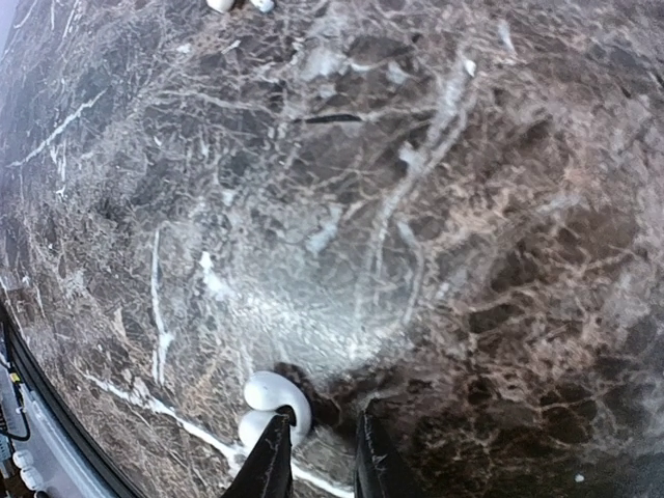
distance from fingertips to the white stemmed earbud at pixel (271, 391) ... 2.1cm
